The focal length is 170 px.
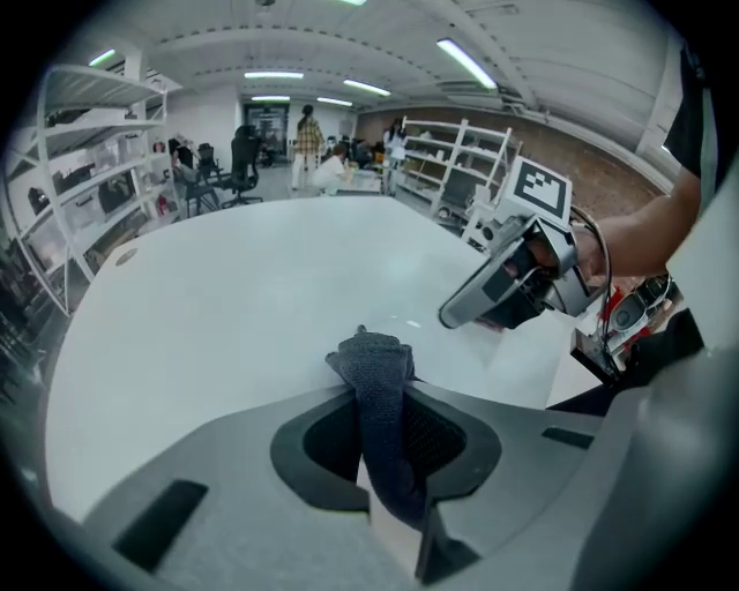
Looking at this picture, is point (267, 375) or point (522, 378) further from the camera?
point (522, 378)

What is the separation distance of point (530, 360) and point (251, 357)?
13.77 inches

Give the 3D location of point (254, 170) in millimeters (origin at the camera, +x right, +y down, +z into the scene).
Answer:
(-1704, -1775, 1855)

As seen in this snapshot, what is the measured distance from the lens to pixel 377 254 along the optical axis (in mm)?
291

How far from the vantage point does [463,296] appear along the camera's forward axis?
156mm

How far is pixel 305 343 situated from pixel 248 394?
2.72 inches

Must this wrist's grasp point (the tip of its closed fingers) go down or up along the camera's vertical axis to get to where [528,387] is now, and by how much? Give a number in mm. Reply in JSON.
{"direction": "down", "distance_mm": 66}

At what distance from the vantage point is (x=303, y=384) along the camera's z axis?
13.6 cm

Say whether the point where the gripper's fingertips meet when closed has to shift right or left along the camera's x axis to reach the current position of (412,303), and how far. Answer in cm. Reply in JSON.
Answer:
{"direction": "right", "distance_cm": 4.2}

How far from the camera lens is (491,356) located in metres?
0.194

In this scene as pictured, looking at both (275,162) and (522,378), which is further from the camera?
(275,162)

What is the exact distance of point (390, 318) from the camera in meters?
0.207

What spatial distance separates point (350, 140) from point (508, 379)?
761.4 cm

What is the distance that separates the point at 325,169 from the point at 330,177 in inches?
6.76

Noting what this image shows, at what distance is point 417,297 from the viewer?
0.241 metres

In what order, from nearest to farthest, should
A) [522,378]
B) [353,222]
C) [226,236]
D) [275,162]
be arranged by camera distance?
[522,378], [226,236], [353,222], [275,162]

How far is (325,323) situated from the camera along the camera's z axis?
0.183 meters

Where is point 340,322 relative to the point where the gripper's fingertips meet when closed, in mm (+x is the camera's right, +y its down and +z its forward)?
(-47, -24, 78)

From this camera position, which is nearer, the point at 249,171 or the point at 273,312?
the point at 273,312

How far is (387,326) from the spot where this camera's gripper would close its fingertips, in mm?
89

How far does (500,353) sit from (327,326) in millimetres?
223

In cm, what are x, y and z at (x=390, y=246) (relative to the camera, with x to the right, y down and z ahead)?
(2.8, -9.3, 31.9)

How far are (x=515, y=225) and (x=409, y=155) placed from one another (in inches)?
224.69

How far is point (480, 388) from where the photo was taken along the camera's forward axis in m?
0.162

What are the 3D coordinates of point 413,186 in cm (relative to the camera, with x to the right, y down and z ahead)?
(112.0, -322.7, 459.1)

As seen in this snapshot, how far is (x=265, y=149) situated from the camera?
443.2cm

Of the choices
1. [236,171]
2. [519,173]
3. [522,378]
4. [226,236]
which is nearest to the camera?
[519,173]
